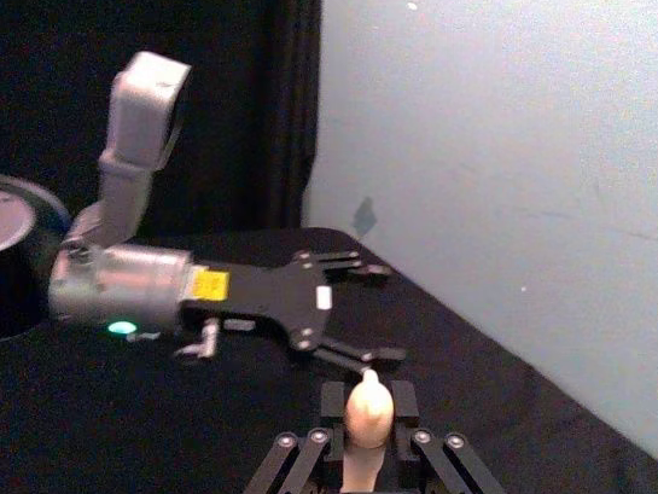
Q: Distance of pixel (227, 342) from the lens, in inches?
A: About 19.9 inches.
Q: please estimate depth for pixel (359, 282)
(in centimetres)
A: About 37.0 centimetres.
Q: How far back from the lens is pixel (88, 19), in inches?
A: About 29.1 inches.
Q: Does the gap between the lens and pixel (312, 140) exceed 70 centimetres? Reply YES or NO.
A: YES.
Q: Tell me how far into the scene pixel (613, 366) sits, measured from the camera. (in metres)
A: About 0.437 metres.
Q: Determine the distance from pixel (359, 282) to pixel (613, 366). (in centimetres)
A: About 26.9 centimetres.
